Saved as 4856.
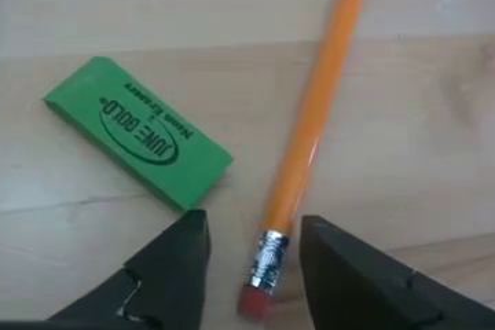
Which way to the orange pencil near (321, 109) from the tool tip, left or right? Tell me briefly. Going by the photo, right.
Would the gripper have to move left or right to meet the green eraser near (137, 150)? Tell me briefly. The green eraser near (137, 150)? left.
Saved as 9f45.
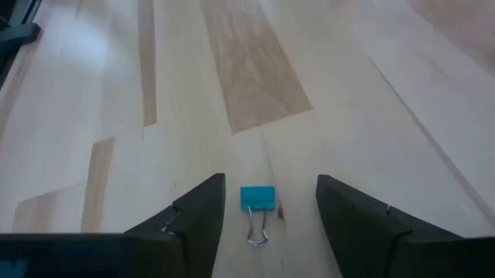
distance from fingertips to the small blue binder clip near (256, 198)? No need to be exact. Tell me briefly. About 1 cm from the small blue binder clip near (256, 198).
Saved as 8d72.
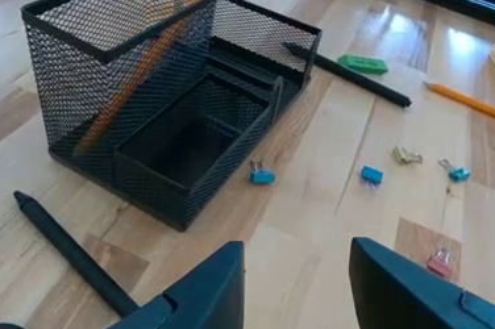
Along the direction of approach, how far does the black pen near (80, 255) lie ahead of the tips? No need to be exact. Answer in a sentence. The black pen near (80, 255) is 10 cm ahead.
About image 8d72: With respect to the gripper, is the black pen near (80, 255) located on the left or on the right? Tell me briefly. Left, judging by the image.
